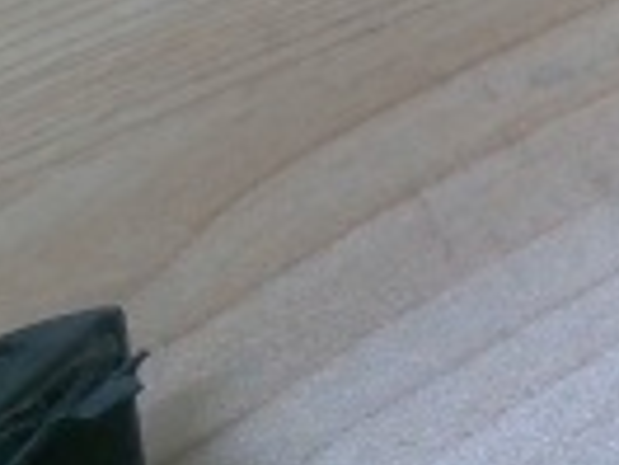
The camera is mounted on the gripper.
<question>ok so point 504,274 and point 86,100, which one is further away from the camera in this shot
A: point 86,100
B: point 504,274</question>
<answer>A</answer>
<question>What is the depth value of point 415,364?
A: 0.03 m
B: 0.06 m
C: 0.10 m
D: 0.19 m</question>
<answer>C</answer>
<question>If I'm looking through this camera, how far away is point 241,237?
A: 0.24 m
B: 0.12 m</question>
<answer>B</answer>
